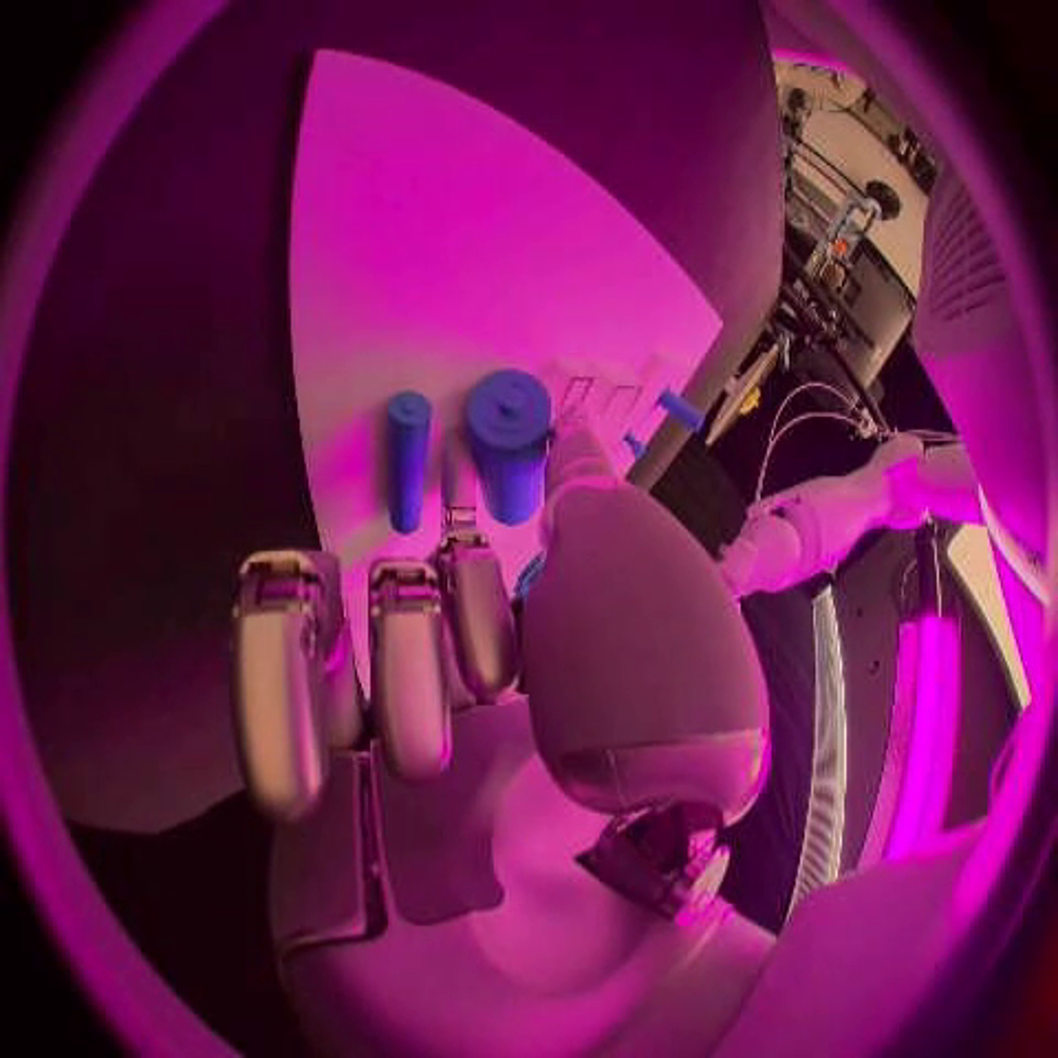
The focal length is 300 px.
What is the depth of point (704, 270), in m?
0.17
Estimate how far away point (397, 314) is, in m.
0.07
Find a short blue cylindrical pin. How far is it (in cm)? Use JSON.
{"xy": [406, 413], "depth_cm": 8.8}
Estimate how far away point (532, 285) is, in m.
0.10
